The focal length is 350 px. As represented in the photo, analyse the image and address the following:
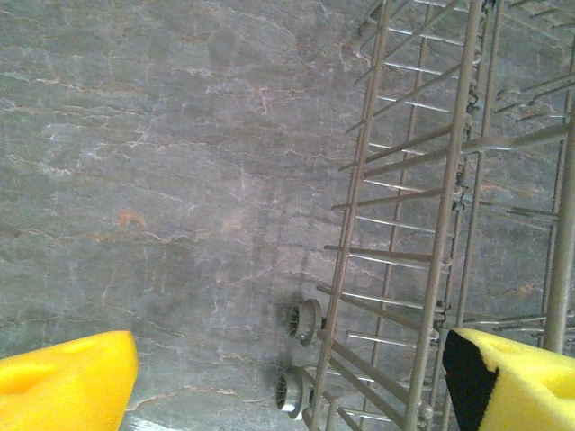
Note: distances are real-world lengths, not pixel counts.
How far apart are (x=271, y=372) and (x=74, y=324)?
0.149 metres

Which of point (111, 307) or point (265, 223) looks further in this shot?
point (265, 223)

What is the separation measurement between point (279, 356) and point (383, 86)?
0.254 m

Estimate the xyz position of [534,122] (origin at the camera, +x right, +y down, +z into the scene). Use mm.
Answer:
(266, -99, 379)

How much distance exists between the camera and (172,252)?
0.864 ft

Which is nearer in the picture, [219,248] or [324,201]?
[219,248]

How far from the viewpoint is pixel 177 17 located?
0.901ft

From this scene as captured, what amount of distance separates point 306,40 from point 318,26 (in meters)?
0.018

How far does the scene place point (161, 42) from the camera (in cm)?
27.0

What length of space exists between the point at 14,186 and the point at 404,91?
0.325 m

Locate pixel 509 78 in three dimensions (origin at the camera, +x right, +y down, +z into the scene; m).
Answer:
(0.234, -0.144, 0.372)

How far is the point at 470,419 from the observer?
8.2 centimetres

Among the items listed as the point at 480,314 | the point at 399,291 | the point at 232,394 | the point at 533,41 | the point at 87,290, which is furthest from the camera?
the point at 533,41

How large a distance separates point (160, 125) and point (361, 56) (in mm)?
189

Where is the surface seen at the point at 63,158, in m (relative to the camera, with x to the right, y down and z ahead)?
(-0.158, -0.040, 0.245)

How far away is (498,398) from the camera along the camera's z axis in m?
0.071

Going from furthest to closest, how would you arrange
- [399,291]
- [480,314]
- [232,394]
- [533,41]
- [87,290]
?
[533,41]
[480,314]
[399,291]
[232,394]
[87,290]

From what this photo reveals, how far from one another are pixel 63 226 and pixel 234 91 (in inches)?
6.37

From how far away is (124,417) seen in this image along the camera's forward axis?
247mm

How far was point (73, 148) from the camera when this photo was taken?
0.248 metres

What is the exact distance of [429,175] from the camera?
0.336 meters

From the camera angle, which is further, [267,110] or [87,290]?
[267,110]

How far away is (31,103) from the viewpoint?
0.242 m
